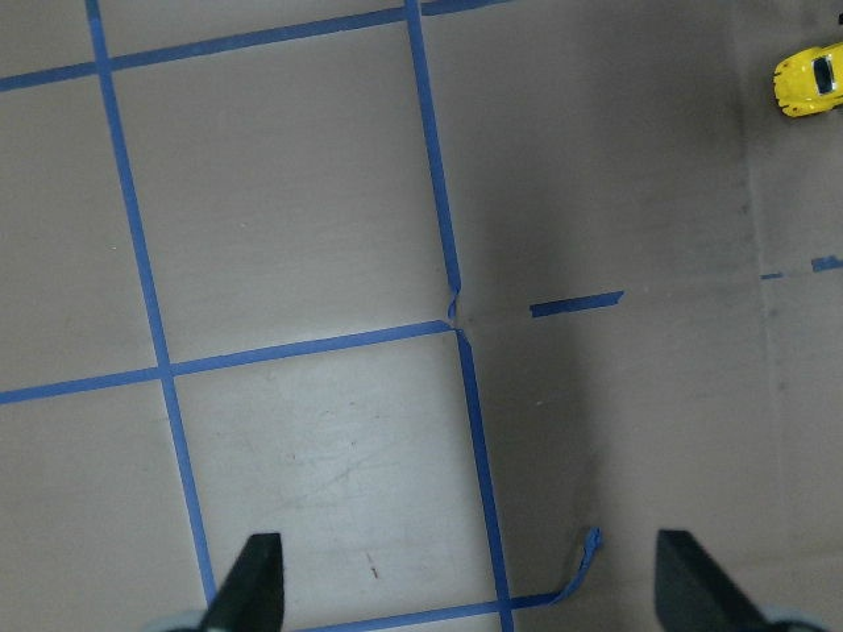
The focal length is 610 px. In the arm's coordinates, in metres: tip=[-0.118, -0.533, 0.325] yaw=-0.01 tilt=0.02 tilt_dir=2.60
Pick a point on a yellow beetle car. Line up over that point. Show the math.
Yellow beetle car: at (809, 78)
Spot straight below the gripper: (446, 349)
Gap right in the image ≈ 0.259 m
Gap up in the image ≈ 0.198 m
Image right, in the arm's axes = (cos(yaw), sin(yaw)) = (cos(-0.01), sin(-0.01)) = (1.000, -0.010)
Image up, in the arm's axes = (-sin(yaw), cos(yaw)) = (0.010, 1.000)
Move = gap right × image right + gap up × image up = 0.259 × (1.000, -0.010) + 0.198 × (0.010, 1.000) = (0.261, 0.195) m
Goal = tip + move = (-0.118, -0.533) + (0.261, 0.195) = (0.143, -0.338) m
Length of the move = √(0.261² + 0.195²) = 0.326 m
Lined up before moving (within 0.02 m)? 0.326 ≥ 0.02, so no
